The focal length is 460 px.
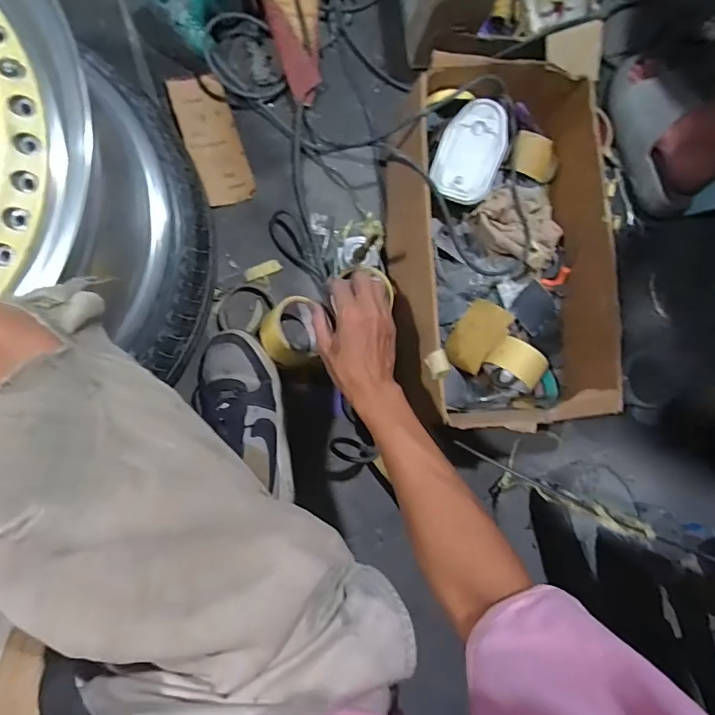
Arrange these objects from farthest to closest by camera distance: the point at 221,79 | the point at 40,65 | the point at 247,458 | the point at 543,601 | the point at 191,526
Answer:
the point at 221,79 → the point at 247,458 → the point at 40,65 → the point at 543,601 → the point at 191,526

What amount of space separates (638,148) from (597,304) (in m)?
0.297

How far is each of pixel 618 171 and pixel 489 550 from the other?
698 mm

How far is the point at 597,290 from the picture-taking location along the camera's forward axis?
25.80 inches

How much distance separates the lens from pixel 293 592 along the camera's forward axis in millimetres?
317

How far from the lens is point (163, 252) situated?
52.5cm

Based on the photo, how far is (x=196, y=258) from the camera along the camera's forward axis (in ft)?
1.804

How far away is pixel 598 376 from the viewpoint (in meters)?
0.647

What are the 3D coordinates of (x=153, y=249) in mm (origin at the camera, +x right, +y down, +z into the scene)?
(-227, -121, 511)

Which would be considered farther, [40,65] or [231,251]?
[231,251]

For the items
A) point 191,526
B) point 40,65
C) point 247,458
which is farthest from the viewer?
point 247,458

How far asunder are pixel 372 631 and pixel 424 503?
118 millimetres

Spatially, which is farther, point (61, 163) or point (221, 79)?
point (221, 79)

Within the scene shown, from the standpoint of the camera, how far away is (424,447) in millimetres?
438

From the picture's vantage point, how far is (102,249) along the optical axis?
1.579 ft

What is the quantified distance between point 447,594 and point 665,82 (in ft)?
2.680

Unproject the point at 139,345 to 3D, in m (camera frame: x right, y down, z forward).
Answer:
(-0.246, -0.014, 0.519)

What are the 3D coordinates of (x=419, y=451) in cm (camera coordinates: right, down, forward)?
(5.8, 8.9, 43.2)

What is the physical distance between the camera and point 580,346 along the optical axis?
683 millimetres

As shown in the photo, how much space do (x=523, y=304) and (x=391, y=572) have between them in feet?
1.514

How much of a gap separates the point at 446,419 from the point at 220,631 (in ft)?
1.252

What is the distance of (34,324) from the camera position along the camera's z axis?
254 millimetres

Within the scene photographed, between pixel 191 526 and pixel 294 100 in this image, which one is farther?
pixel 294 100
